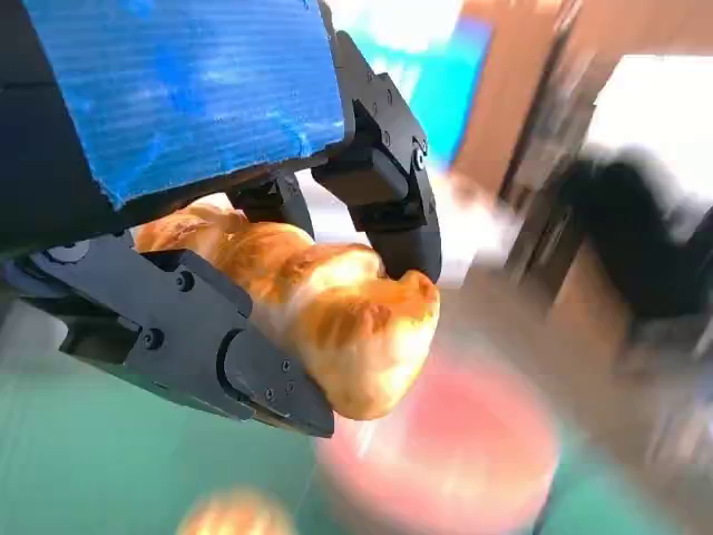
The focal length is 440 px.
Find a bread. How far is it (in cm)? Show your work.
Location: (241, 513)
Edges: (192, 513), (285, 513)
Size in the image = 285 − 192 = 93 px
Real size ≈ 7.1 cm
Depth = focal length × real size ÷ size in the image = 440 × 7.1 ÷ 93 = 33.6 cm
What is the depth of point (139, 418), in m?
0.397
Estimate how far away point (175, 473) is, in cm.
35.5
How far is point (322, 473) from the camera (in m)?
0.394
